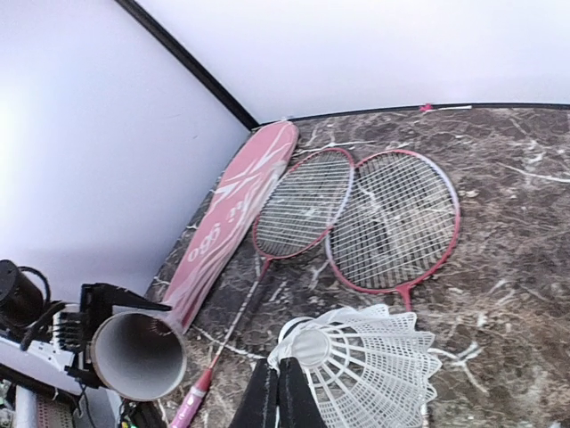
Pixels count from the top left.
What's the camera's distance to the spot at (480, 327)?

9.8 in

Estimate how far from the lens the spot at (402, 130) is.

19.0 in

What's the spatial distance between the spot at (145, 250) and the spot at (480, 327)?

30.2 in

How far does the spot at (131, 241) lie from the point of view of this shot?

29.3 in

how far between the spot at (169, 275) and the spot at (402, 130)

23.9 in

Estimate the camera's range to the spot at (145, 250).

30.4 in

Give me the depth of the spot at (115, 204).

27.8 in

Checking: how far is the spot at (169, 275) from my camera right now?

28.0 in

